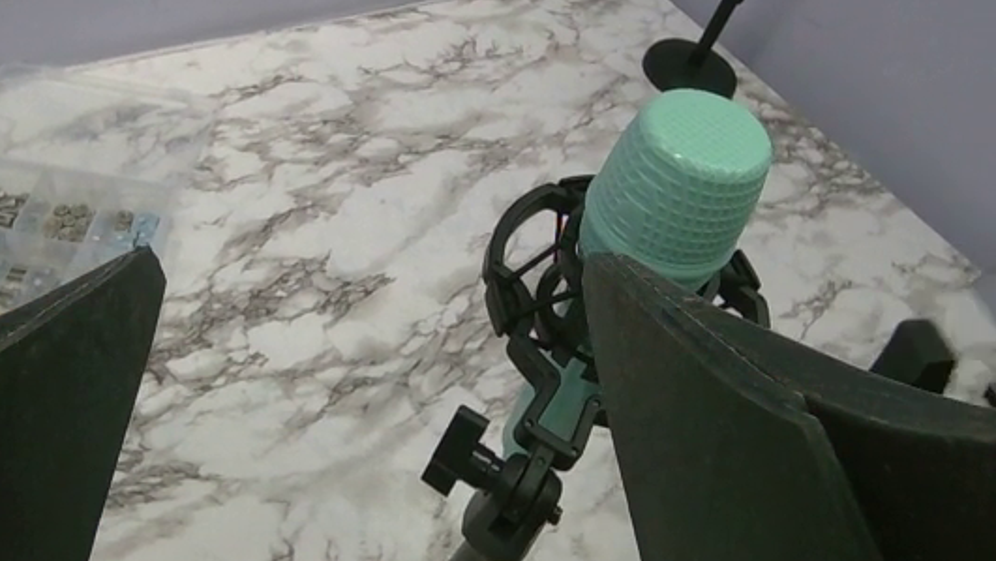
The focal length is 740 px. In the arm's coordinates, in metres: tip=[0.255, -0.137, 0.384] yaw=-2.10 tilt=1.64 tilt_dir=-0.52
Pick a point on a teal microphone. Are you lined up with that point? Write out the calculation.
Teal microphone: at (676, 190)
Spot straight below the gripper: below the picture
Error right in the picture ≈ 0.078 m
Error up in the picture ≈ 0.041 m
Picture right, in the arm's axes = (cos(yaw), sin(yaw)) = (cos(-2.10), sin(-2.10)) = (-0.505, -0.863)
Picture up, in the arm's axes = (-sin(yaw), cos(yaw)) = (0.863, -0.505)
Move = error right * picture right + error up * picture up = 0.078 * (-0.505, -0.863) + 0.041 * (0.863, -0.505) = (-0.004, -0.088) m
New position = tip + move = (0.255, -0.137) + (-0.004, -0.088) = (0.251, -0.225) m
Length of the move = sqrt((-0.004)^2 + (-0.088)^2) = 0.088 m
Lined up (within 0.02 m)? 0.088 >= 0.02, so no
